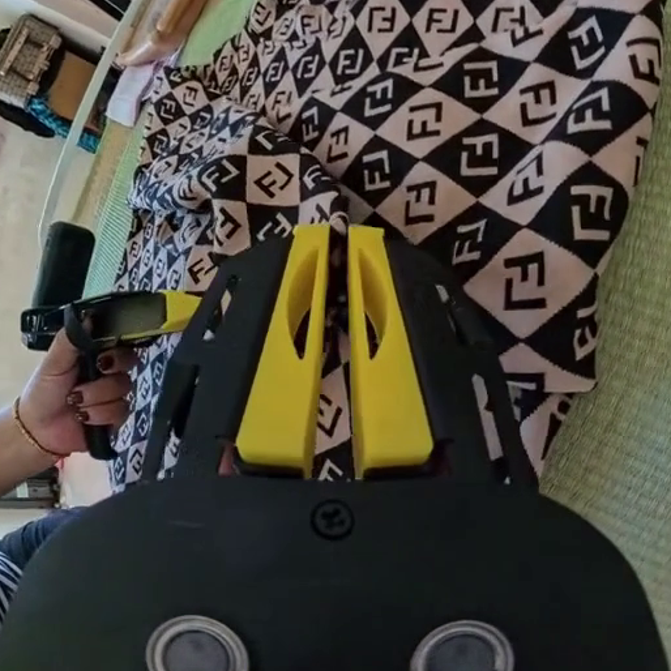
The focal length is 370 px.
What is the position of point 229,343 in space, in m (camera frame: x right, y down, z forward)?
(-0.024, 0.002, 0.081)

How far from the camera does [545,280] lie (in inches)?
4.76

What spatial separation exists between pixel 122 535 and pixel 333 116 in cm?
23.1

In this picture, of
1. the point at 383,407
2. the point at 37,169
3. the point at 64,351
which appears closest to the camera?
the point at 383,407

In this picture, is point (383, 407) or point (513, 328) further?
point (513, 328)

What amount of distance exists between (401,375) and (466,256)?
3.79 inches

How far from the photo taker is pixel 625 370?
0.125 m

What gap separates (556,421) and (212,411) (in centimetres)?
12.9

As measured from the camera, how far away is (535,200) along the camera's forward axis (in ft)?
0.412

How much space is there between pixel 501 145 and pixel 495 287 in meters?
0.071

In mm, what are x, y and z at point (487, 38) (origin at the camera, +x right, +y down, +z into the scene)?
(85, -153, 142)

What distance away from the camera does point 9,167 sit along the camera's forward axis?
1726 mm

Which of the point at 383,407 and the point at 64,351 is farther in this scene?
the point at 64,351

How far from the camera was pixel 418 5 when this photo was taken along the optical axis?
167 mm

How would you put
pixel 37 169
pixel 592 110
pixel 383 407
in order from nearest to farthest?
pixel 383 407 < pixel 592 110 < pixel 37 169

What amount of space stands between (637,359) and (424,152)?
0.138 meters

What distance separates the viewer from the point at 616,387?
127 mm

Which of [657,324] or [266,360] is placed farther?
[657,324]

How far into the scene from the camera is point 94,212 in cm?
61.6

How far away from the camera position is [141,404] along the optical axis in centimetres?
36.6

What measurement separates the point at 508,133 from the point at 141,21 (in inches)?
34.27

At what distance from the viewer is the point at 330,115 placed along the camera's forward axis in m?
0.203

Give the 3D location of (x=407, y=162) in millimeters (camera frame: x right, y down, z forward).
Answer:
(38, -87, 171)
